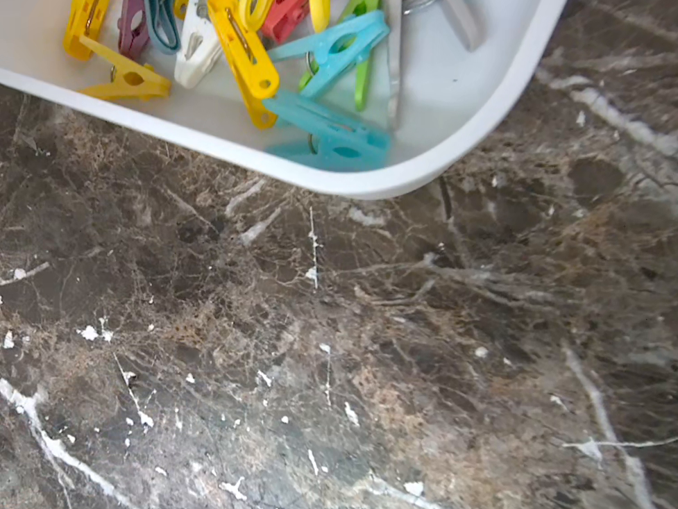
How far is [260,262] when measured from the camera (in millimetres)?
221

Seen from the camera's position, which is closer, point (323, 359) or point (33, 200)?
point (323, 359)

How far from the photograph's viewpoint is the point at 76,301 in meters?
0.24

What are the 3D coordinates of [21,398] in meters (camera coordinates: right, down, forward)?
(-0.188, 0.079, 0.237)

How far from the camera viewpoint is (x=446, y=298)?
20.7 centimetres

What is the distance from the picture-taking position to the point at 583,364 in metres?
0.20

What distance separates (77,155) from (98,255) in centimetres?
5.7

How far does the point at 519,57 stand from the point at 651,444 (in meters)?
0.13

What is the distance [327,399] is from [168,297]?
92 millimetres

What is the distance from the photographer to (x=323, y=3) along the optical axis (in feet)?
0.61

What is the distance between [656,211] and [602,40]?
0.06 meters

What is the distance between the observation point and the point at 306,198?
0.22 meters

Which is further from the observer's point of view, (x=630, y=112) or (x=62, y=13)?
(x=62, y=13)

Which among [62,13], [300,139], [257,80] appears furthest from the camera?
[62,13]

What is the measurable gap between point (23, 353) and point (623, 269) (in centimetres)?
29.1

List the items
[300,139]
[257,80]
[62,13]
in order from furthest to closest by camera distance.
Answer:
[62,13]
[300,139]
[257,80]

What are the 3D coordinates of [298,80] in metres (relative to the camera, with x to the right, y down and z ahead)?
(-0.021, -0.074, 0.225)

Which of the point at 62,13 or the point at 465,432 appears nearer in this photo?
the point at 465,432

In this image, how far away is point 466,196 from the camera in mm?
210

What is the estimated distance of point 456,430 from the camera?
20.0cm

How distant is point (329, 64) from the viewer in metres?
0.20

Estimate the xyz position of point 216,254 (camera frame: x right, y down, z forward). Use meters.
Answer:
(-0.061, 0.000, 0.224)

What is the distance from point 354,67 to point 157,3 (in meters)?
0.10
